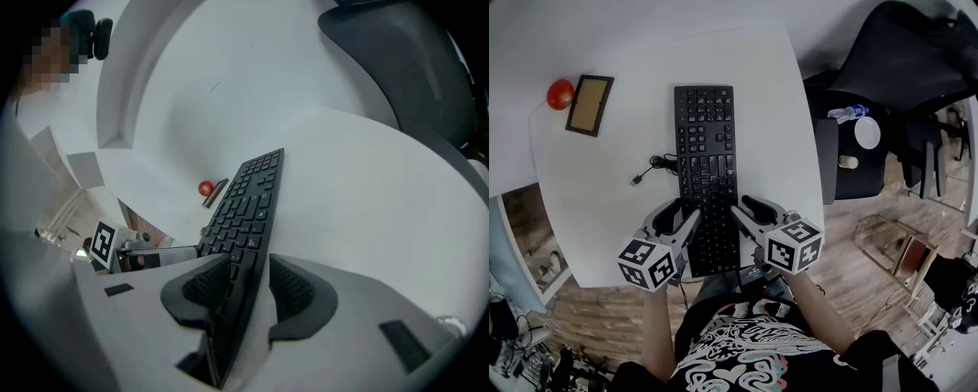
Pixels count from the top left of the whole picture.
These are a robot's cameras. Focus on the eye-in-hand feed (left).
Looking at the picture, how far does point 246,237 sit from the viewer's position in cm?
13.6

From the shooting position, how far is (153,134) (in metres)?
0.465

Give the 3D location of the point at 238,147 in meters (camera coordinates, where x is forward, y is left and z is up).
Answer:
(0.464, 0.029, 0.197)

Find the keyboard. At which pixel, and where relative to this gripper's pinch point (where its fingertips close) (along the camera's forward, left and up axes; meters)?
[248, 207], offset (0.056, -0.011, 0.036)

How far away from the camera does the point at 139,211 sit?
69.4 cm

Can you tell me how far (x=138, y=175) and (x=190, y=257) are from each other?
2.388ft

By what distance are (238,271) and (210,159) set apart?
0.505 meters

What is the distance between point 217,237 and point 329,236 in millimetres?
143

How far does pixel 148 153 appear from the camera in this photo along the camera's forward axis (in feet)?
1.803

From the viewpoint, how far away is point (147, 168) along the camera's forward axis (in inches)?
23.46

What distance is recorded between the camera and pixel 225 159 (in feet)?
1.683

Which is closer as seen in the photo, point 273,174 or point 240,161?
point 273,174

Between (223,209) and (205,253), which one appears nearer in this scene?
(205,253)

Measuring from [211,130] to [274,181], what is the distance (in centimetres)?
39.6

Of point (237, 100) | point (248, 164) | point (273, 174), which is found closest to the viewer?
point (273, 174)

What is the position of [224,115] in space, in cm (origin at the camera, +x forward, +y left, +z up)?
(38.3, 8.1, 29.9)

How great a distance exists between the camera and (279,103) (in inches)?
12.67

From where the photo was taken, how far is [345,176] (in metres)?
0.116
